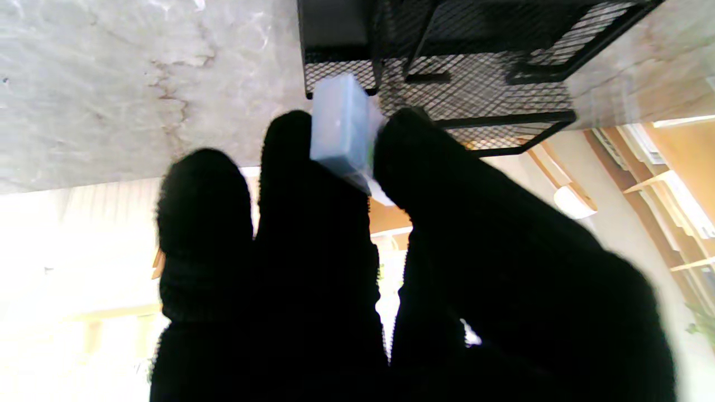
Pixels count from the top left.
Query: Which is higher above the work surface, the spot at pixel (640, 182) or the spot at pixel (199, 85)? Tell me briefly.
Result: The spot at pixel (640, 182) is higher.
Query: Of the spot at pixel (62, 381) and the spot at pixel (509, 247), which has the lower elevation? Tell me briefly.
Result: It's the spot at pixel (509, 247).
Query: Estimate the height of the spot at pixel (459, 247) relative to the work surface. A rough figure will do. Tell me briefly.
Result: Its height is 16 centimetres.
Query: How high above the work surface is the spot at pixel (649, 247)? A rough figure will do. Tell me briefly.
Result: Its height is 19 centimetres.
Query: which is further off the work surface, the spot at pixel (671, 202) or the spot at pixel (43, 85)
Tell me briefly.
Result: It's the spot at pixel (671, 202).
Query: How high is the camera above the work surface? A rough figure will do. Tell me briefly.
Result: It's 17 centimetres up.
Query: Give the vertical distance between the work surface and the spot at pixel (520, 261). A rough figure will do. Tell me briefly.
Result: Its height is 17 centimetres.
